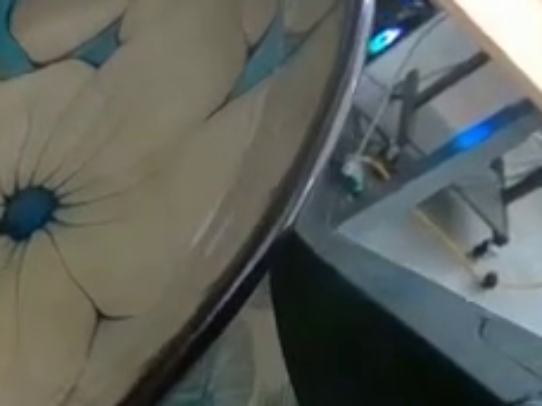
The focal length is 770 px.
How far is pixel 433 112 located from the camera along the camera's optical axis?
3120mm

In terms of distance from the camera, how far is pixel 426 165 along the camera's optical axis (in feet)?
7.108

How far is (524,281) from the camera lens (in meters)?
3.227

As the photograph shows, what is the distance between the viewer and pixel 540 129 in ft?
6.585

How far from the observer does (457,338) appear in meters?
0.078

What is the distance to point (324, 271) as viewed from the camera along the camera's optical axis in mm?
94

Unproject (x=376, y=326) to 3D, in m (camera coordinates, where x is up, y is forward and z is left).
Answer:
(-0.012, 0.084, -0.010)

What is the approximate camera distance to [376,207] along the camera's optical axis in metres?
2.230

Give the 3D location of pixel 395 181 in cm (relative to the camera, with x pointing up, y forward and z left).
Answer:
(6.4, 221.7, -31.8)

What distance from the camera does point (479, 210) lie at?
296.3 centimetres

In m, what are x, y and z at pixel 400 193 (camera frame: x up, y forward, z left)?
(0.032, 2.193, -0.325)

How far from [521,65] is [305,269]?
5.403 feet

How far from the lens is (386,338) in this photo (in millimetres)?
82
